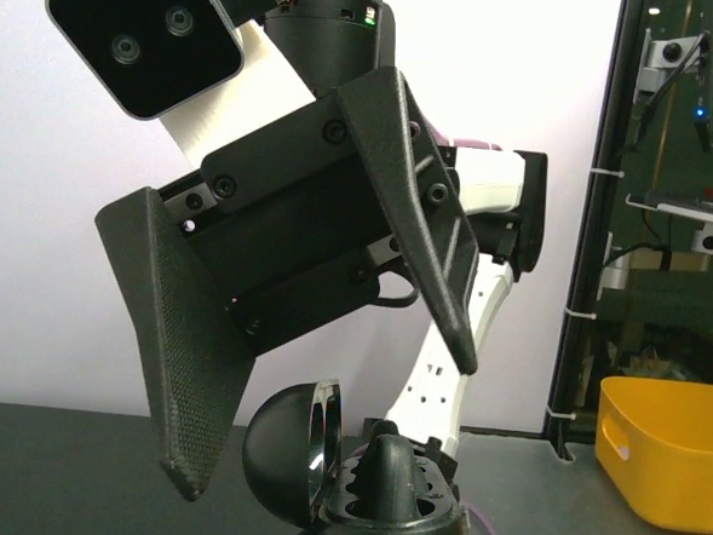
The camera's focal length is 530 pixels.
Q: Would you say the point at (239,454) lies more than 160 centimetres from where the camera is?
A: no
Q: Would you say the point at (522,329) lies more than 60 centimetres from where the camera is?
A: yes
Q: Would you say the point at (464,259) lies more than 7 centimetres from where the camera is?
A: yes
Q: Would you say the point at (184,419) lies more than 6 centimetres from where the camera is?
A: yes
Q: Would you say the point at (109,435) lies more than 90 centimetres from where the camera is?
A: no
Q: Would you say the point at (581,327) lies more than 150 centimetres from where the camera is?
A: no
